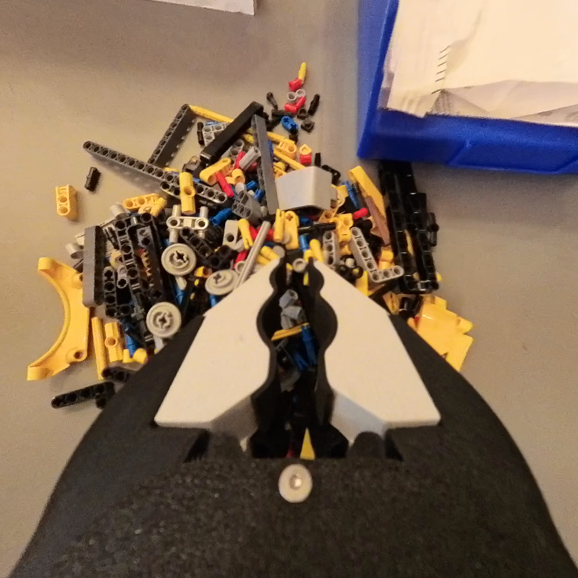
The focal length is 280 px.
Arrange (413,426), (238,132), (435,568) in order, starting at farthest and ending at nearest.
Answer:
(238,132) > (413,426) > (435,568)

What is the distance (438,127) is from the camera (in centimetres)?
16.0

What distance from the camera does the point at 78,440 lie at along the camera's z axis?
173 mm

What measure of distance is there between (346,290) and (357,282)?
5.5cm

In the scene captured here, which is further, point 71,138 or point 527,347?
point 71,138

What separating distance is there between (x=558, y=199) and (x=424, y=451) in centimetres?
26.1

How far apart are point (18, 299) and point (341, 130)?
0.837 feet

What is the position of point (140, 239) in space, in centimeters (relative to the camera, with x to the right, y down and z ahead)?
(-8.6, -2.9, 16.5)

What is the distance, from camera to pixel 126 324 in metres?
0.181

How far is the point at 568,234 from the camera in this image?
20.4 centimetres

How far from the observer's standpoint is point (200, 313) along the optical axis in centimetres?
15.9

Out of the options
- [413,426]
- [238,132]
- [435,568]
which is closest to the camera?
[435,568]

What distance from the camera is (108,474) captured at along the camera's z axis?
0.183ft

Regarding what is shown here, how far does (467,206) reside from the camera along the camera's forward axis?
20.7 centimetres

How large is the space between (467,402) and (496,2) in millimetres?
243

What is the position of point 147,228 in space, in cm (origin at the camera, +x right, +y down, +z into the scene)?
(-8.2, -3.5, 16.7)

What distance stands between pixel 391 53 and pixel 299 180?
0.086m

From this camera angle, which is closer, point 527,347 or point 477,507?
point 477,507

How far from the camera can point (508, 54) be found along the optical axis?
0.155m

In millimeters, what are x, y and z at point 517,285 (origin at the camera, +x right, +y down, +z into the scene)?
(167, -3, 196)

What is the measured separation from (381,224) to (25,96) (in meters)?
0.278

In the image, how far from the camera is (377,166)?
8.35 inches

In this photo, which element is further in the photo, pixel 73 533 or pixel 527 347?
pixel 527 347
